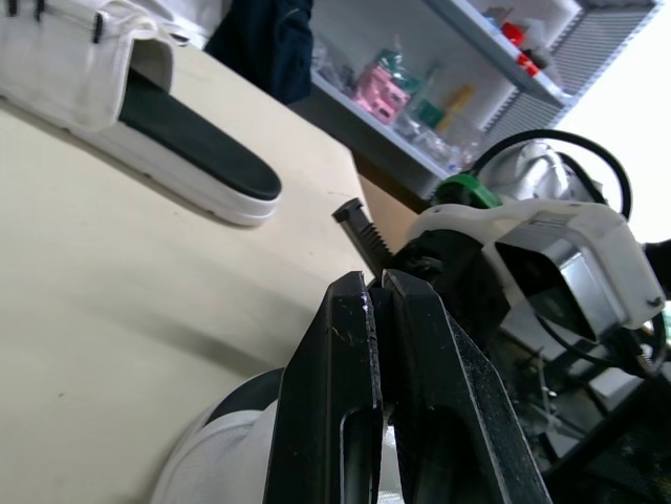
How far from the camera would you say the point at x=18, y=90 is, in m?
0.226 m
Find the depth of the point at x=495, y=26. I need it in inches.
53.3 in
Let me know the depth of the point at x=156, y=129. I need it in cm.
26.7 cm
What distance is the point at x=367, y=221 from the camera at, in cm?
19.6 cm
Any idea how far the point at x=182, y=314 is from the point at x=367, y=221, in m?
0.099 m
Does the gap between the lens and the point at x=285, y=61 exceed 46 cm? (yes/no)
Yes
